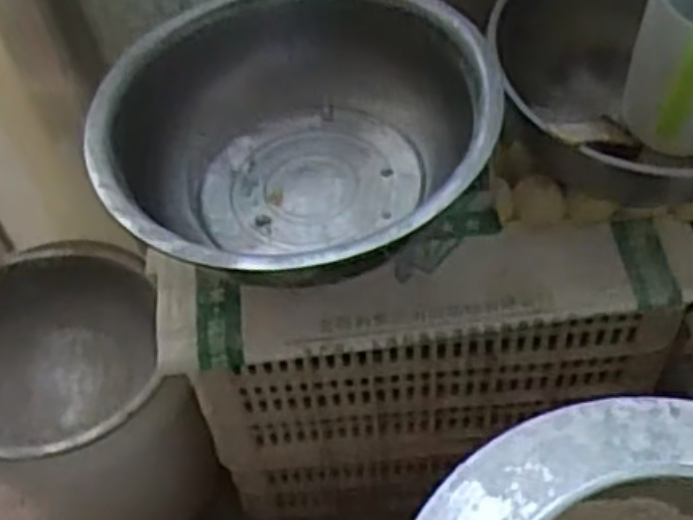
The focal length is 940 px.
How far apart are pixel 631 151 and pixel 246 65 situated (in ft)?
1.22

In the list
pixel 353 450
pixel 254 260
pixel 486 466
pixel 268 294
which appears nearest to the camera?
pixel 486 466

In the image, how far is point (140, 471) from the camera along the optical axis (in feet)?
4.10

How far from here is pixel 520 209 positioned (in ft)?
2.93

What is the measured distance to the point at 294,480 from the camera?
1148 mm

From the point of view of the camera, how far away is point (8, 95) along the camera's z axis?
3.605ft

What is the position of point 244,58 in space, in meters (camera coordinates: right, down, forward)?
(-0.095, -0.187, 0.883)

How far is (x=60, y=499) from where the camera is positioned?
125.6 cm

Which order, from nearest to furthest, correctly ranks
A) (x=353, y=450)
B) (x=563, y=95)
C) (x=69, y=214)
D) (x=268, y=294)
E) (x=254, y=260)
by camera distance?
(x=254, y=260) → (x=268, y=294) → (x=563, y=95) → (x=353, y=450) → (x=69, y=214)

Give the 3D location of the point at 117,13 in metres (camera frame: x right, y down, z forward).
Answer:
(-0.250, -0.269, 1.042)

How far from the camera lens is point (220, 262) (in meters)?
0.69

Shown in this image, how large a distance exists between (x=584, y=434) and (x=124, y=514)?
0.85 meters

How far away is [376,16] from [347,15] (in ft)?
0.09

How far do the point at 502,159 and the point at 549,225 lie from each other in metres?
0.08

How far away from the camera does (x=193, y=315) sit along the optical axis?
87.5cm

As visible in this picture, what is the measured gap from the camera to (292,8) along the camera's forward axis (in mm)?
877

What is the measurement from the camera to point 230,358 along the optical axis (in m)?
0.85

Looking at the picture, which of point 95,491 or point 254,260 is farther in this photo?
point 95,491

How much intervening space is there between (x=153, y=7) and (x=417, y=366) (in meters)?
0.48

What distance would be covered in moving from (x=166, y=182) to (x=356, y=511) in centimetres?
55.7

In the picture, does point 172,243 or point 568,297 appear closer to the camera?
point 172,243

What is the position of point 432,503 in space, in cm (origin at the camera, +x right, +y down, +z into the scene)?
(5.5, 15.6, 60.4)

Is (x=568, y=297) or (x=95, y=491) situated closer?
(x=568, y=297)
